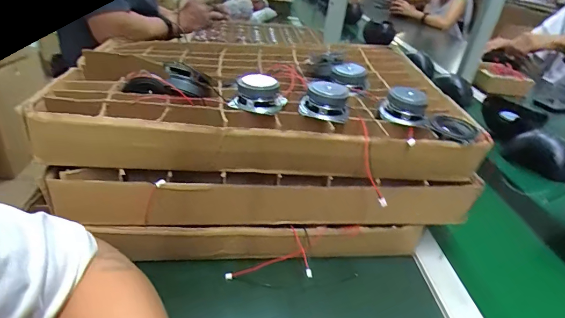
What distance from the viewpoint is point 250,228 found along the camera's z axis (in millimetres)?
403

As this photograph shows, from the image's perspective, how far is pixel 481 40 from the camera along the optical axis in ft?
3.48

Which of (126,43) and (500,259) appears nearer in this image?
(500,259)

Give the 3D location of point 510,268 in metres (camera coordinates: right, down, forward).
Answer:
(0.257, 0.124, 0.418)

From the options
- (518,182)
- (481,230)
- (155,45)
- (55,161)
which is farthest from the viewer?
(518,182)

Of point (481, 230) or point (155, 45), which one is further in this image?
point (155, 45)

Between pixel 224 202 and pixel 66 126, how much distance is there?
15.8 centimetres

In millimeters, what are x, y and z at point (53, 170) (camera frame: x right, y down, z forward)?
(-210, 11, 340)

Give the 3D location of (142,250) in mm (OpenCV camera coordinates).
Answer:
(-149, 97, 392)

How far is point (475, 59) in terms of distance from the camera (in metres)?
1.09

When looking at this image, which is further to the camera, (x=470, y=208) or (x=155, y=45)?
(x=155, y=45)

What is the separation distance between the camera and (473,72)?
1.11 m

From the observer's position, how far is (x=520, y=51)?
119.9 cm

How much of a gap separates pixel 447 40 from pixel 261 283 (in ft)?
6.50

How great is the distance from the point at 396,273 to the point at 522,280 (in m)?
0.14

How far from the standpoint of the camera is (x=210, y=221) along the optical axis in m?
0.39

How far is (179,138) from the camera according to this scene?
13.24 inches

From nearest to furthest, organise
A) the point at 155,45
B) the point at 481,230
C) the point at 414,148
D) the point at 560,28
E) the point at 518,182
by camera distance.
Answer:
the point at 414,148
the point at 481,230
the point at 155,45
the point at 518,182
the point at 560,28

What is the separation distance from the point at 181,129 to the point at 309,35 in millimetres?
912

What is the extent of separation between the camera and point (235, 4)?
107.4 cm

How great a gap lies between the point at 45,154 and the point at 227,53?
27.0cm

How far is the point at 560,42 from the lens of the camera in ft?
3.64

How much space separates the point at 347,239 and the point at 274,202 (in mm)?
103
